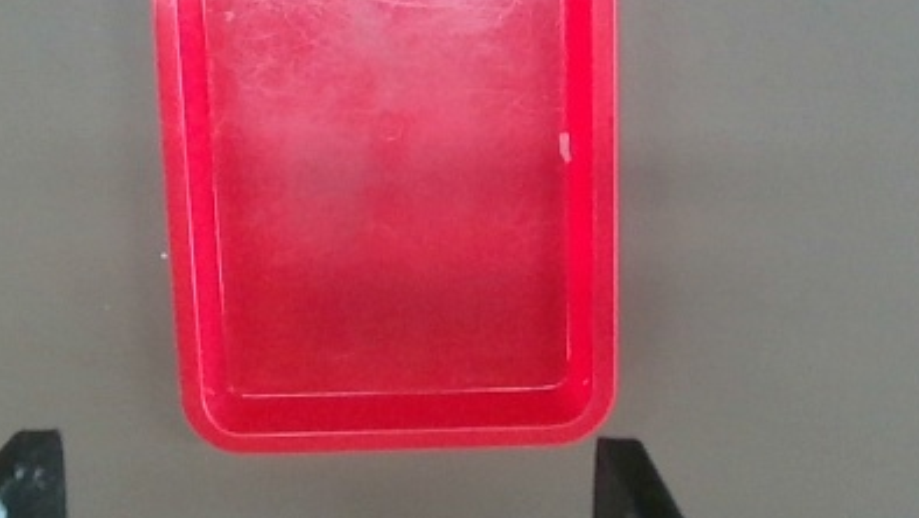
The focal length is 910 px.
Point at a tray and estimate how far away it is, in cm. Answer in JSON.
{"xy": [388, 173], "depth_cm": 56.1}
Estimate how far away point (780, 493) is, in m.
0.59
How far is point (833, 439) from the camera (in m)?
0.58
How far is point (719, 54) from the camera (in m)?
0.55
